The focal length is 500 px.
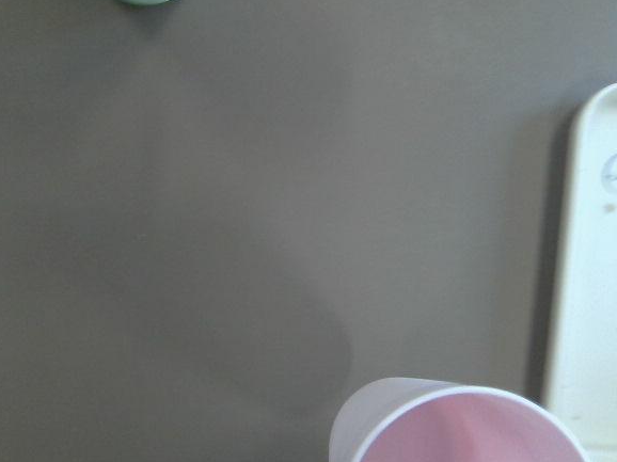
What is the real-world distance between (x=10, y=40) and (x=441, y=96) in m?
0.22

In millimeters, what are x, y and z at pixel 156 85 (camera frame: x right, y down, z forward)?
(-77, -73, 250)

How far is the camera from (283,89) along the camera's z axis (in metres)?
0.26

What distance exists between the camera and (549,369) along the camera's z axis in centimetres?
27.9

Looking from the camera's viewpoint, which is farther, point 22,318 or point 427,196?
point 427,196

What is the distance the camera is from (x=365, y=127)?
0.27 meters

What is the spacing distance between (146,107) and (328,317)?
0.464 feet

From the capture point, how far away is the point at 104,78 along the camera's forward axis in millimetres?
246

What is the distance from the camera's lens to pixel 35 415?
23.2 cm

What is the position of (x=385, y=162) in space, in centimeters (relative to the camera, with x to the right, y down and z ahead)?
(4.2, -3.7, 26.9)

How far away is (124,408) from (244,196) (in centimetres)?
12.0

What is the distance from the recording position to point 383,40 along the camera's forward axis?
27.2 cm

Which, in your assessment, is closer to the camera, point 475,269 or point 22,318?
point 22,318

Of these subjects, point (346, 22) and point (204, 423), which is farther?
point (346, 22)

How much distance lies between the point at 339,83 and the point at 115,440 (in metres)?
0.21

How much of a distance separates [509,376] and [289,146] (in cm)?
17.5

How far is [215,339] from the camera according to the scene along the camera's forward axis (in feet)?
0.82

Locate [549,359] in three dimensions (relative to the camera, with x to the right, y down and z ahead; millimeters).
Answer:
(135, 72, 280)

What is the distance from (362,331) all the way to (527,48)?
187 mm

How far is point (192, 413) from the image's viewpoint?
0.24m

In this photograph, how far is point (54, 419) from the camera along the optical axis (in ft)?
0.77
